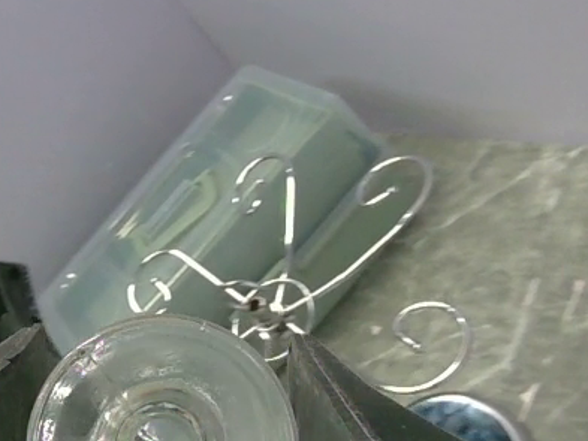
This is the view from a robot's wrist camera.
The camera is separated from the spot at x=557, y=287 by 677 mm.
The depth of the spot at x=457, y=356 is 687 mm.
The camera depth at the spot at x=368, y=290 is 787 mm.
The spot at x=148, y=275 has a depth from the camera of 668 mm.
The camera depth at the spot at x=476, y=404 is 631 mm.
From the lens, the spot at x=196, y=310 is about 666 mm away.
The camera is separated from the spot at x=507, y=44 by 694 mm.
